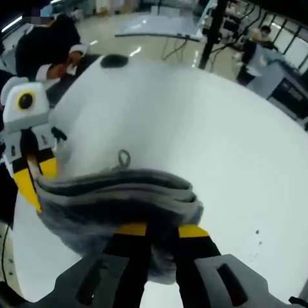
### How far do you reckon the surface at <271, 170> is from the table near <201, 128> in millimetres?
231 mm

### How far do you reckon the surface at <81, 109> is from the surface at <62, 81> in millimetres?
543 mm

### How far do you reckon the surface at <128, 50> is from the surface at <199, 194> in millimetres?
2420 mm

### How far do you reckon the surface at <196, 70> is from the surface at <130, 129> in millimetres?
325 mm

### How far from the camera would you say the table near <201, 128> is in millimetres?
291 mm

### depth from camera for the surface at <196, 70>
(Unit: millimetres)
388 mm

